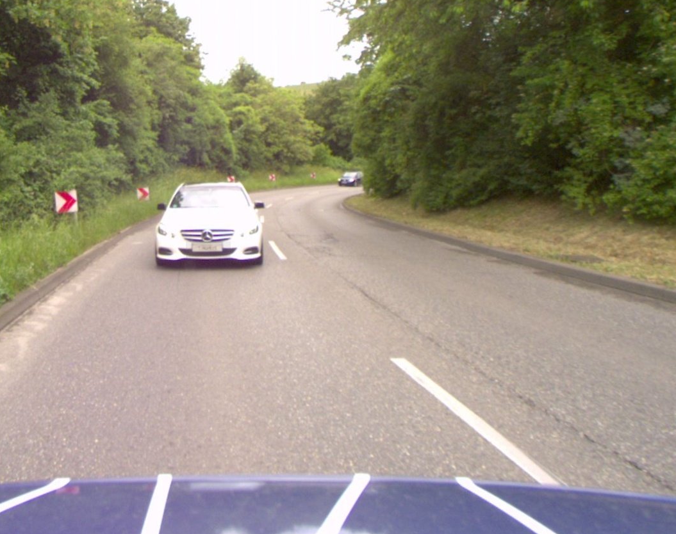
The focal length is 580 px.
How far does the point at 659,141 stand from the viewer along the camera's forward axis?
36.8 ft

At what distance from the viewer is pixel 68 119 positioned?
1540 centimetres

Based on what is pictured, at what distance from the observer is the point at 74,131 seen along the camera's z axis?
51.4 feet

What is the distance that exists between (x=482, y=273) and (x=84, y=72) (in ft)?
44.5

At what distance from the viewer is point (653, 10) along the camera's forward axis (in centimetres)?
1190

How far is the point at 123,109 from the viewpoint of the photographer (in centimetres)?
2338

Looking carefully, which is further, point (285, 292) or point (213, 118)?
point (213, 118)

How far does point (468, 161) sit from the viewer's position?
1813 cm

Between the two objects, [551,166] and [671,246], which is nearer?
[671,246]

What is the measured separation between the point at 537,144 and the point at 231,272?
854 centimetres

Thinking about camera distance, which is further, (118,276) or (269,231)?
(269,231)

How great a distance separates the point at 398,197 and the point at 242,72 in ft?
123

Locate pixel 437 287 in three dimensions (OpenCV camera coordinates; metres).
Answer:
(1.24, 0.26, 9.21)

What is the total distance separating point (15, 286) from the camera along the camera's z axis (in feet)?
21.7

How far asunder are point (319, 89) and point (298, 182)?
93.8 ft

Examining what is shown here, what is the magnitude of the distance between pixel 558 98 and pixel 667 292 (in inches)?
183

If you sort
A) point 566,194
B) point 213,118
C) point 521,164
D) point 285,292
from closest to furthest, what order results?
point 285,292
point 566,194
point 521,164
point 213,118

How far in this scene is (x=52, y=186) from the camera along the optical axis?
12573 millimetres

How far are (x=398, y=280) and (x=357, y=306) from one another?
2.01m

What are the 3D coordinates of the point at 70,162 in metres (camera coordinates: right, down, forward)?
(-6.62, -2.49, 13.24)

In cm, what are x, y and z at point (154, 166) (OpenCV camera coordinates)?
(-1013, -536, 3048)

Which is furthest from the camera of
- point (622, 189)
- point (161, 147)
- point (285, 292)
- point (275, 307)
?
point (161, 147)

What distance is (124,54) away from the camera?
74.4 feet
